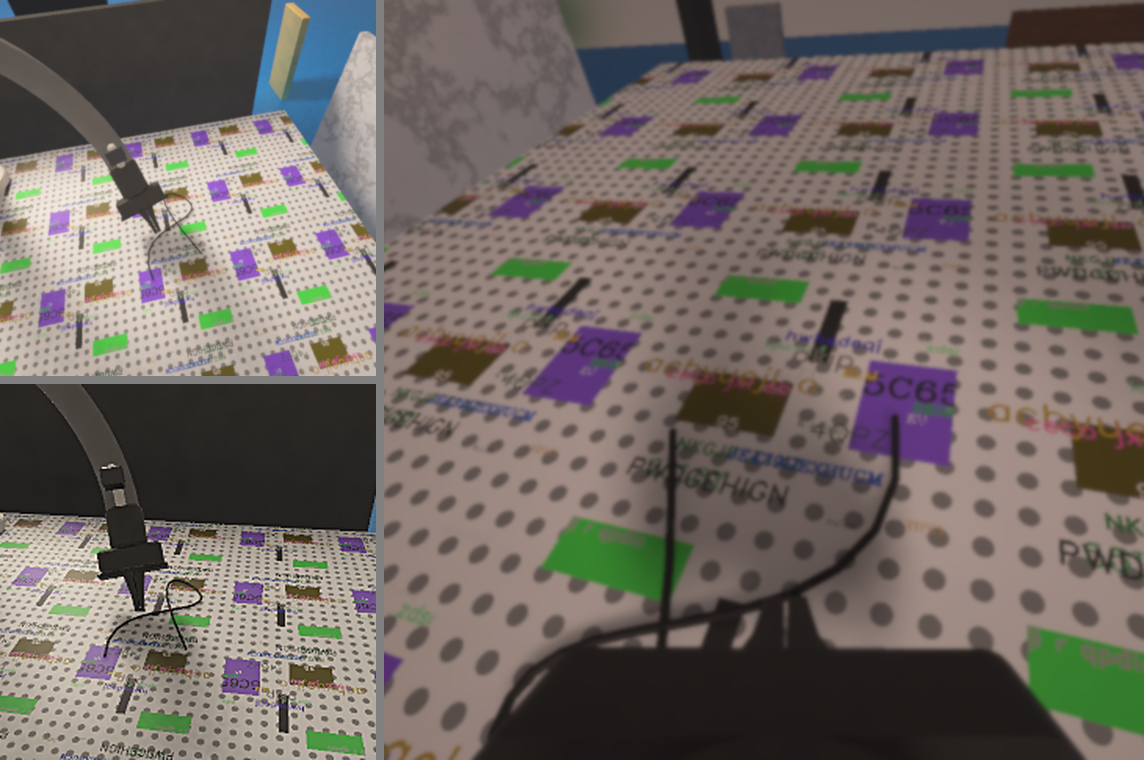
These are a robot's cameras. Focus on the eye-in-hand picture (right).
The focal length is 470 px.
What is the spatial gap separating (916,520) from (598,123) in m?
0.563

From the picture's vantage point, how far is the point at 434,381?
0.272 m

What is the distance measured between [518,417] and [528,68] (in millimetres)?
652

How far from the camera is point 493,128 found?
0.644m

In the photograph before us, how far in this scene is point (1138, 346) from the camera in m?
0.210

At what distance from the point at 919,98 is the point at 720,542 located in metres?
0.491

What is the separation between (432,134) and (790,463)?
0.622 m

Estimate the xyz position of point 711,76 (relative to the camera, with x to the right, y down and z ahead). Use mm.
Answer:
(-64, -389, 631)

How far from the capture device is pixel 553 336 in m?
0.285

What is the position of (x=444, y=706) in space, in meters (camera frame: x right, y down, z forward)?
(-0.100, 0.104, 0.154)

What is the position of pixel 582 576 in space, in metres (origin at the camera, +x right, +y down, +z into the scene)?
(-0.066, 0.073, 0.177)

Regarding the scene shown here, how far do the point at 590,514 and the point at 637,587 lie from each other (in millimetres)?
41

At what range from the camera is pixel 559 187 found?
0.441 meters

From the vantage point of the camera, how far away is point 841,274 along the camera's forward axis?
11.22 inches

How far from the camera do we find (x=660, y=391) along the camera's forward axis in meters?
0.239

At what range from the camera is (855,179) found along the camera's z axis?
37.1 cm

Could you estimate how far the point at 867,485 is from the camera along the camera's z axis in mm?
183
